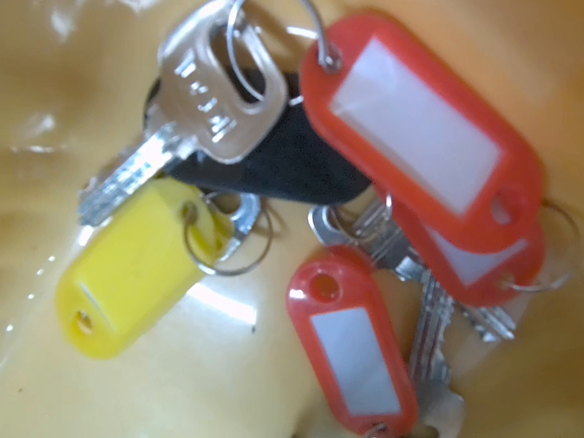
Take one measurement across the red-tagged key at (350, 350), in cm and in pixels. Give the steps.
Actual size: about 2.0 cm
Edge pixels: (312, 365), (394, 334)
Apparent size = sqrt((394 - 312)^2 + (365 - 334)^2) = 88 px
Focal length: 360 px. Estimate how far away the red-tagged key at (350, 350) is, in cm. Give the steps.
Distance from the camera = focal length * actual size / apparent size = 360 * 2.0 / 88 = 8.2 cm
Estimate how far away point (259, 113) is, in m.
0.068
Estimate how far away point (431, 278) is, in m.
0.081
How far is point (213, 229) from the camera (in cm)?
8.0
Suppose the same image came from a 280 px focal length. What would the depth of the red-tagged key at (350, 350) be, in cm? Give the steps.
Distance from the camera = focal length * actual size / apparent size = 280 * 2.0 / 88 = 6.4 cm
